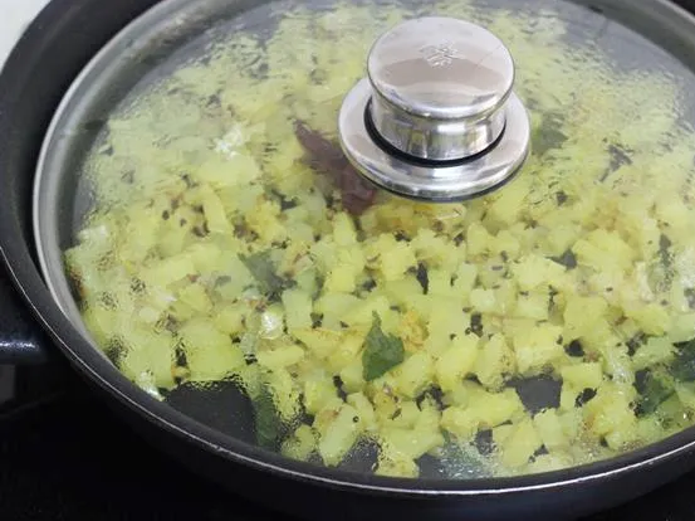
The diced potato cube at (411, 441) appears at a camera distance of 0.42 metres.
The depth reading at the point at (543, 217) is 0.46 metres.
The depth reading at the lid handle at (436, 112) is 0.43 metres.
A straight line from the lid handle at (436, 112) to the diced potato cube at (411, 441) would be 0.09 metres long.
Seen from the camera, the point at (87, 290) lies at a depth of 0.44 metres.
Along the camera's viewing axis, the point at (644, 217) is 0.47 metres out.
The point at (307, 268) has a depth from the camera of 0.45 metres.
